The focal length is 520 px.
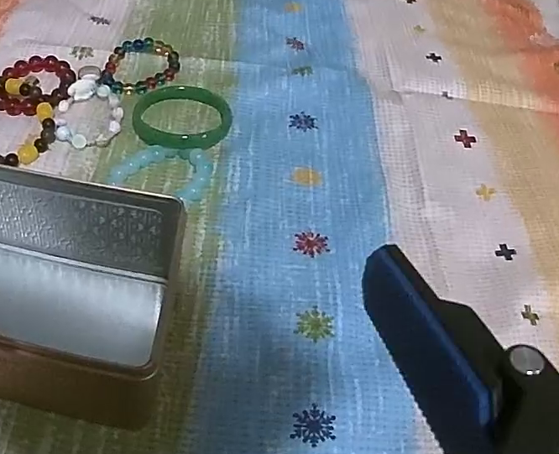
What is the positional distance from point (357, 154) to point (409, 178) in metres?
0.043

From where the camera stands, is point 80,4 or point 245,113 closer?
point 245,113

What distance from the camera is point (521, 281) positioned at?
1.067 feet

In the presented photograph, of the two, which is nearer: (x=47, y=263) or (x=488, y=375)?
(x=488, y=375)

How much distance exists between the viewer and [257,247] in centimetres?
31.5

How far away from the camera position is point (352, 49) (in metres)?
0.472

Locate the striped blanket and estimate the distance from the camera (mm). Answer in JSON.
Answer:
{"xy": [535, 153], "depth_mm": 419}

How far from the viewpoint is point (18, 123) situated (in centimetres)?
34.1

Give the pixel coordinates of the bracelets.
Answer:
(92, 112)

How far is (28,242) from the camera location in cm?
26.9

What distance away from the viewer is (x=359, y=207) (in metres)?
0.349

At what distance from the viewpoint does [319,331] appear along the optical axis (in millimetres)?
281

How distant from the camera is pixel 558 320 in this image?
0.307m

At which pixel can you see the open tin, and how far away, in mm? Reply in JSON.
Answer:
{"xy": [24, 280], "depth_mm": 265}

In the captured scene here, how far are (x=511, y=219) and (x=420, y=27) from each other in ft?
0.864

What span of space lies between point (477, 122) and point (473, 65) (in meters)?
0.099

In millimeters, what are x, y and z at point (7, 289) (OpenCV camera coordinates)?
(-148, 41, 259)

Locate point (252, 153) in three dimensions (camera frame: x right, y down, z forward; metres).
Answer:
(-0.019, -0.052, 0.366)

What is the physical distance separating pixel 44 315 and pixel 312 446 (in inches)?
6.07

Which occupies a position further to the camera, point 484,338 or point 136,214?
point 136,214

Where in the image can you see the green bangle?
[183,117]
